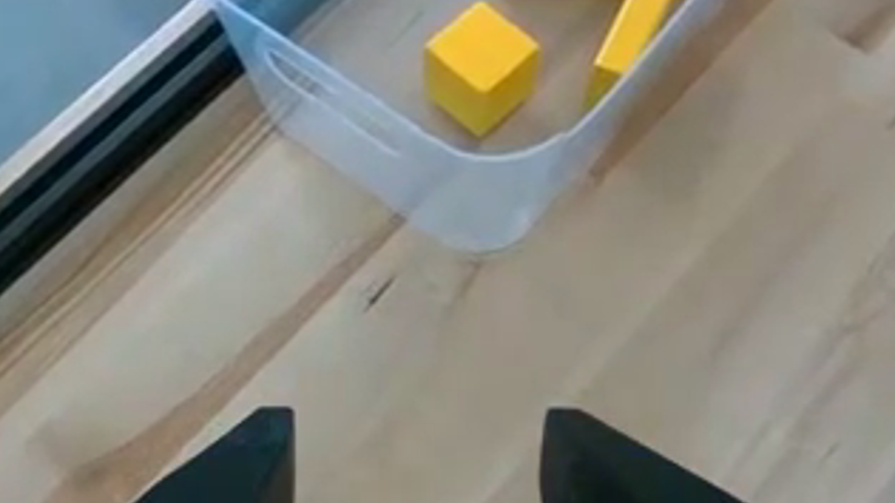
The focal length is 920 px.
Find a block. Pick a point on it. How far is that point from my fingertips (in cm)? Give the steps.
Where the fingertips would meet: at (435, 456), depth ~ 11.0 cm
Block: at (478, 55), depth ~ 32.8 cm
Ahead = object depth - fingertip depth = 32.8 - 11.0 = 21.8 cm
Right of the fingertips ~ 3.6 cm
Down from the fingertips ~ -10.5 cm
Distance = sqrt(ahead**2 + right**2 + down**2) = sqrt(21.8**2 + 3.6**2 + (-10.5)**2) = 24.5 cm
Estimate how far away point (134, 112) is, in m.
0.35
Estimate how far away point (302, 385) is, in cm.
31.9
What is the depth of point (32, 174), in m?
0.34
